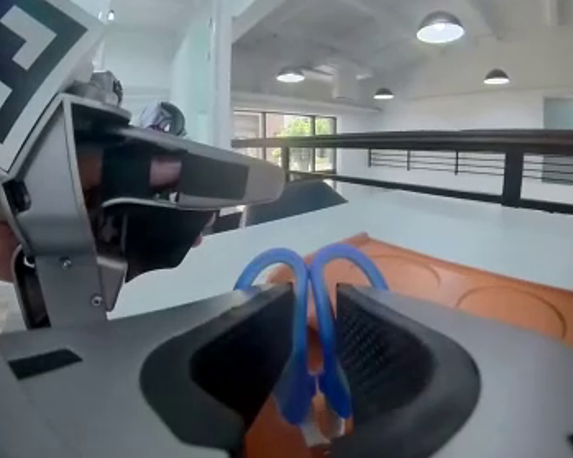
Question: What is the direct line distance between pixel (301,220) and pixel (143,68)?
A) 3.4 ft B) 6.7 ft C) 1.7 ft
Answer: B

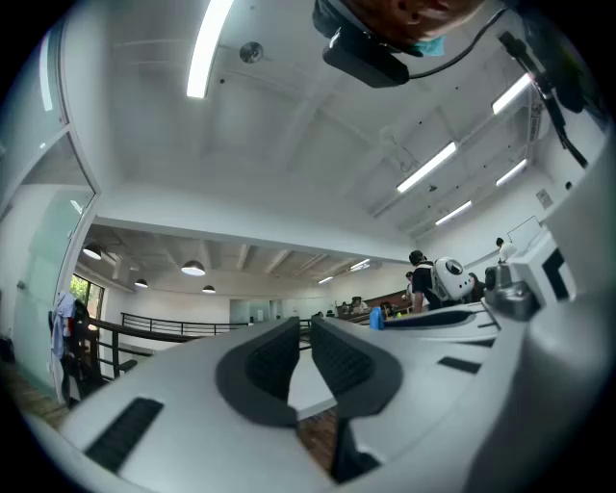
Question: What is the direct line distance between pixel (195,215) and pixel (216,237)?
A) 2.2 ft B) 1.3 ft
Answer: B

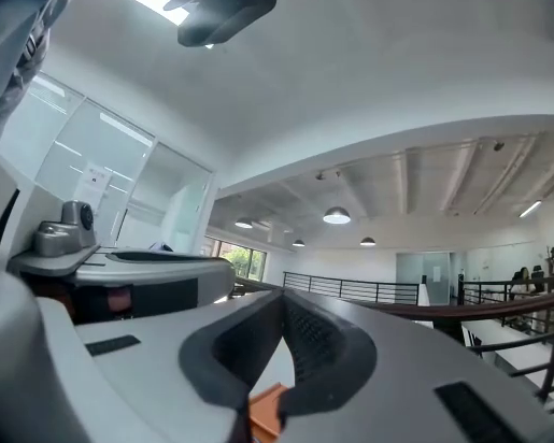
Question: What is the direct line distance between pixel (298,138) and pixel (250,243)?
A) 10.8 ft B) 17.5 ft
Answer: B

